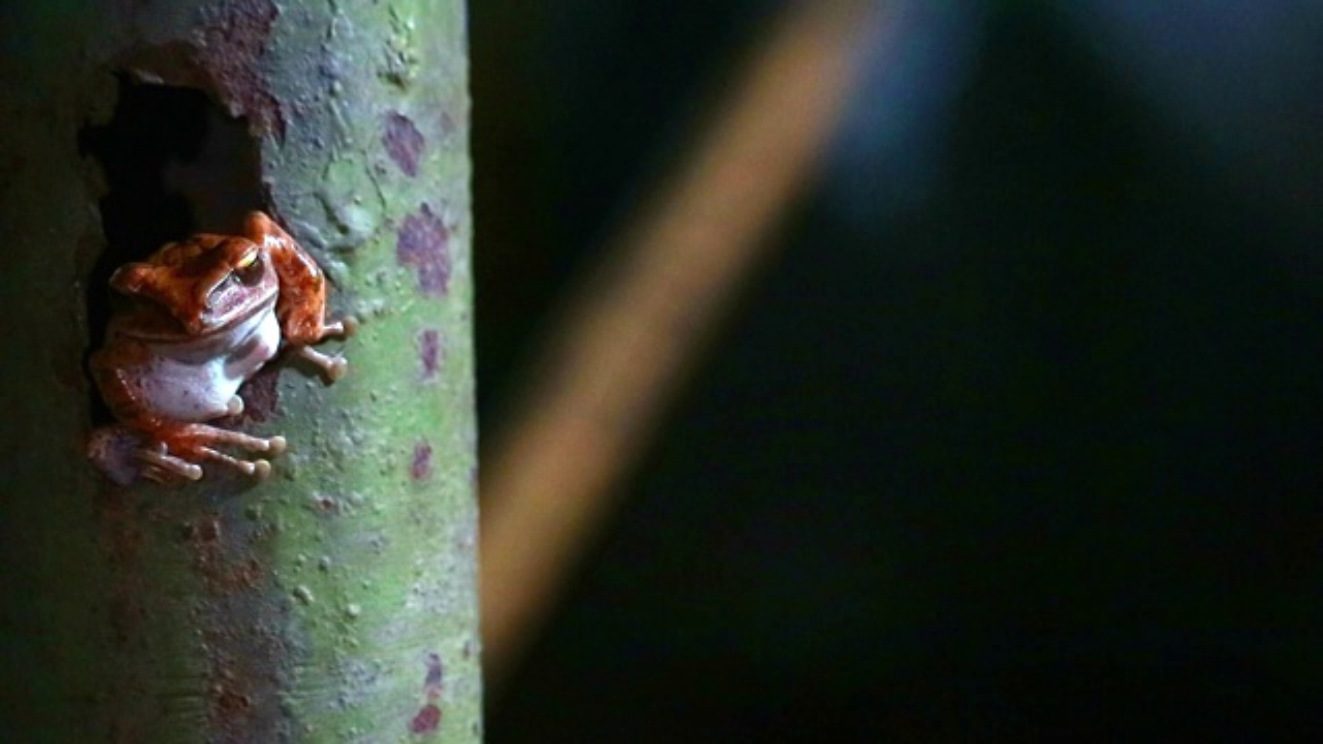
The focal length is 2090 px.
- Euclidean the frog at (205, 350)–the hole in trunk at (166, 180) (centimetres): 2.2
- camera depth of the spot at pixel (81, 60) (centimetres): 25.6
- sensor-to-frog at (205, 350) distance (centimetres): 25.1
